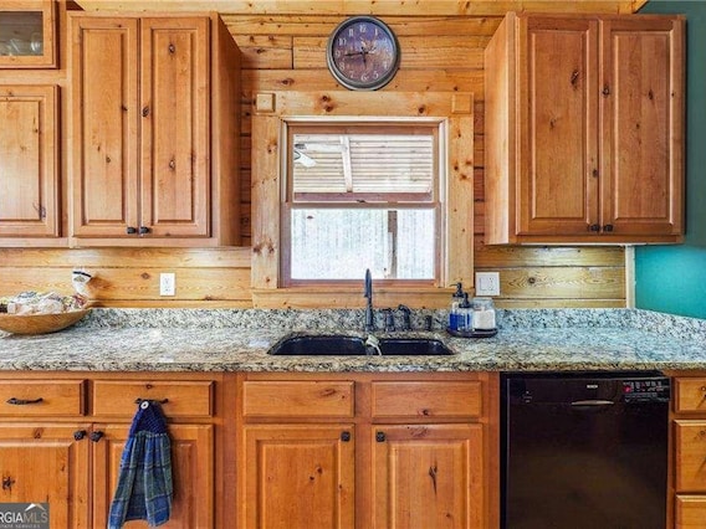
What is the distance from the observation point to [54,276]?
229 cm

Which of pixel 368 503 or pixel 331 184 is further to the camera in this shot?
pixel 331 184

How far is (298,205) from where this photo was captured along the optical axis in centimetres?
227

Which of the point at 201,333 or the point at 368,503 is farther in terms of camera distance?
the point at 201,333

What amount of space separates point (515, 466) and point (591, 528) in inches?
13.9

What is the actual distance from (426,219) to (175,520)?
172 centimetres

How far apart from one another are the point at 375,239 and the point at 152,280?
1.19 m

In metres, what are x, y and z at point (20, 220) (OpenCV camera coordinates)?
(-1.49, -0.20, 1.99)

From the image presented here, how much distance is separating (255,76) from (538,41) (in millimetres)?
1359

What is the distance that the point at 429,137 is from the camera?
89.7 inches

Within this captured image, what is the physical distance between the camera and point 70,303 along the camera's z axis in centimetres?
217

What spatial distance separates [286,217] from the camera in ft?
7.43

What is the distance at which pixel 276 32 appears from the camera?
224 centimetres

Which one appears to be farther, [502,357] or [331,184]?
[331,184]

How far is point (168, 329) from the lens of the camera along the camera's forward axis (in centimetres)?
221

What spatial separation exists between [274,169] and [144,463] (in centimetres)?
140

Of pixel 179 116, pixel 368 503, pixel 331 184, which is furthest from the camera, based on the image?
pixel 331 184

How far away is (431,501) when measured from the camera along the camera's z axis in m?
1.57

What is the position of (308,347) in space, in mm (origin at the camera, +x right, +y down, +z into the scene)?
(-211, 400, 2105)

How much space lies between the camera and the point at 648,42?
1834mm

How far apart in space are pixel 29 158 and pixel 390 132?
1.68m

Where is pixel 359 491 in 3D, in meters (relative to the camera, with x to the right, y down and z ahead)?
(0.03, 0.83, 1.58)

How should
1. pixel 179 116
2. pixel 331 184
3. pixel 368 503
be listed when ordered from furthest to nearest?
pixel 331 184
pixel 179 116
pixel 368 503
